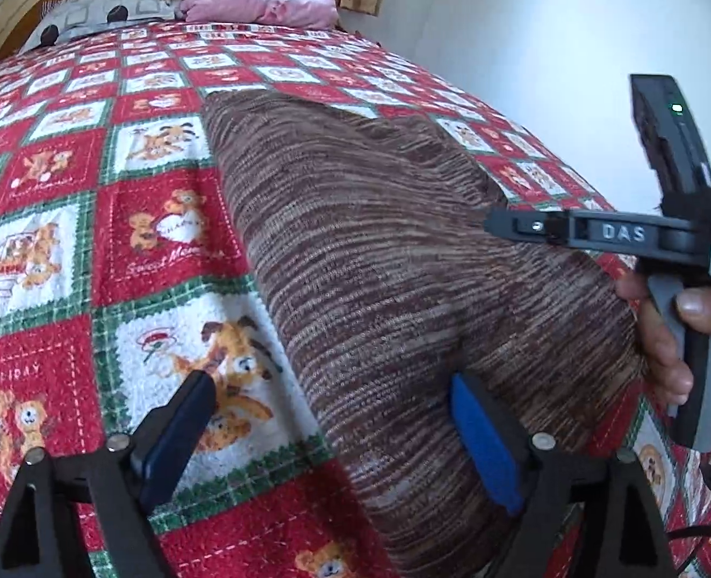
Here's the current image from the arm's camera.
Weighing the point at x=440, y=430 against the point at x=354, y=266 for camera distance, the nearer is the point at x=440, y=430.
Of the point at x=77, y=326 and the point at x=380, y=509, the more distant from the viewpoint is the point at x=77, y=326.
The photo places the point at x=238, y=296 at a depth of 13.9 cm.
The camera sees the point at x=226, y=148 at a depth of 15.9 cm.
The distance from the camera to the point at x=533, y=212 comes out to 16.4 cm.
